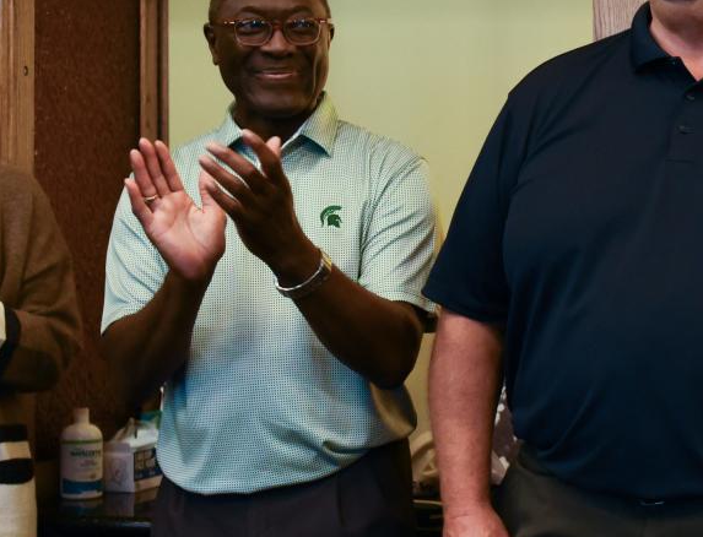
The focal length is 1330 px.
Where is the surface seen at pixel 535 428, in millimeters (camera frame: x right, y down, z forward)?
(224, 195, 1619)

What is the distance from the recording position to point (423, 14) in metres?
3.00

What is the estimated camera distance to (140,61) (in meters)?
3.10

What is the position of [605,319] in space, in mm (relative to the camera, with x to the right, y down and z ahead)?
(292, 59, 1524)

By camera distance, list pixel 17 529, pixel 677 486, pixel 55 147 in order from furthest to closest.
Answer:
pixel 55 147 > pixel 17 529 > pixel 677 486

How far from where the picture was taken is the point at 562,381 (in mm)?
1562

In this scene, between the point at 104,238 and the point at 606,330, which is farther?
the point at 104,238

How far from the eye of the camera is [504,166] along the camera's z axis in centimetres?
168

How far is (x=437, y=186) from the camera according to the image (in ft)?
9.88

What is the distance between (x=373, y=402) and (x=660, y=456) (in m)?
0.49

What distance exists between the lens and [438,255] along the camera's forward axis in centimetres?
174

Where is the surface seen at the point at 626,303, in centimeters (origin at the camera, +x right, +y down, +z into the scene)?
(31, 4, 151)

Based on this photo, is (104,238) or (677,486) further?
(104,238)

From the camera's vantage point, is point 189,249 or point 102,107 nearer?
point 189,249

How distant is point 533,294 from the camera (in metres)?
1.62

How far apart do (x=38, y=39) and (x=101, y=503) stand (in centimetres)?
92

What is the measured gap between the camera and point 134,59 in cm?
309

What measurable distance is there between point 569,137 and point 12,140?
122cm

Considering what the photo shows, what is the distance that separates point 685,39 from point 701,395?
45 centimetres

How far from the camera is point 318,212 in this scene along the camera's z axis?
6.30 feet

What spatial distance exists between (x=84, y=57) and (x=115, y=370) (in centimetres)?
114

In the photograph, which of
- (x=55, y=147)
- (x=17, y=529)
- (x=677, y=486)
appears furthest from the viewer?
(x=55, y=147)

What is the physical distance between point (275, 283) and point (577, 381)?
52 cm
